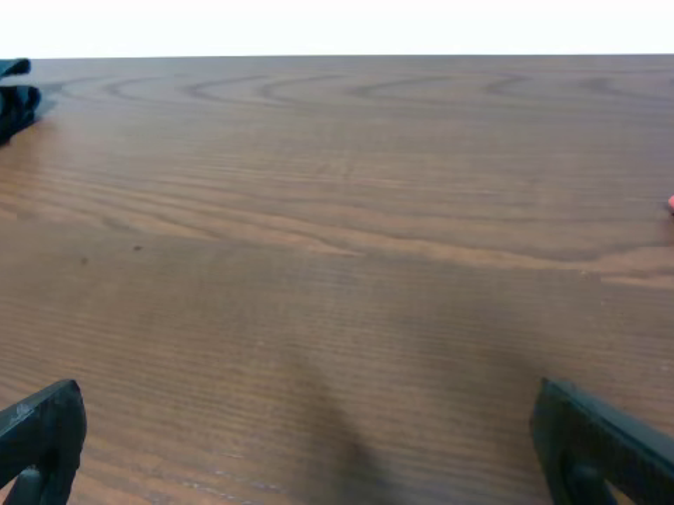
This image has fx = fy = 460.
Who's closer to the camera, the surface at (143, 421) or the surface at (570, 264)? Return JSON.
Answer: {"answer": "surface at (143, 421)"}
Which has the lower depth value, the surface at (472, 131) or the surface at (591, 380)? Return JSON.
Answer: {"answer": "surface at (591, 380)"}
For the surface at (145, 248) and the surface at (312, 424), which is farther from the camera? Return JSON.
Answer: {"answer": "surface at (145, 248)"}
From this vantage point, how far off is the surface at (302, 434), in millimetres? Return JSON.
Answer: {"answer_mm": 216}
